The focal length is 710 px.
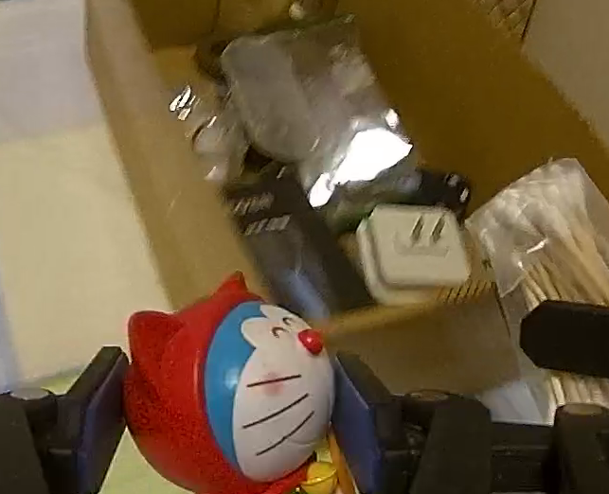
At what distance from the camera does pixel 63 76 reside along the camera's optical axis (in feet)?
1.598

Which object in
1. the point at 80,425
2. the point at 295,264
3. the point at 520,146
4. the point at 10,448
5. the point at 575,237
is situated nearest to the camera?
the point at 10,448

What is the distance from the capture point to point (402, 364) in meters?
0.299

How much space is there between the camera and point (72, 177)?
1.413 ft

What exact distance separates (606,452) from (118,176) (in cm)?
39.2

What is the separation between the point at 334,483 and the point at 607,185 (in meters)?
0.275

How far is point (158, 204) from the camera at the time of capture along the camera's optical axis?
35.6 cm

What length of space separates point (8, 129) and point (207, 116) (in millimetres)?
137

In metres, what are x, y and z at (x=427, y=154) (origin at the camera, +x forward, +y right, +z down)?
(0.507, 0.090, -0.066)

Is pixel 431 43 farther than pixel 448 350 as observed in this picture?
Yes

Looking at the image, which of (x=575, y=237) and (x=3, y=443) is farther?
(x=575, y=237)

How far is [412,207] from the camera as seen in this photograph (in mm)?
432

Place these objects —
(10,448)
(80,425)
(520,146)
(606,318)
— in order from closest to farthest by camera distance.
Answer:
1. (10,448)
2. (80,425)
3. (606,318)
4. (520,146)

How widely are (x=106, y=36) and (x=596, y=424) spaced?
385 millimetres

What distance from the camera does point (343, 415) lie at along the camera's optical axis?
0.132 metres

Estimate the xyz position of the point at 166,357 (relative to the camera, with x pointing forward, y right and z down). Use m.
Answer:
(0.130, -0.026, 0.021)

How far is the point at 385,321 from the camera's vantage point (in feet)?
0.828

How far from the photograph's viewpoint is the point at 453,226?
0.429 meters

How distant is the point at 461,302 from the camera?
0.266 meters

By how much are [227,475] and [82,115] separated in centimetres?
38.6

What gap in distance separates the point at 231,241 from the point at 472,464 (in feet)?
0.583

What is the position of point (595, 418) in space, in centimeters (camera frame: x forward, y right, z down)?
(9.6, 4.3, 2.6)

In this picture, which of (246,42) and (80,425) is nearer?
(80,425)
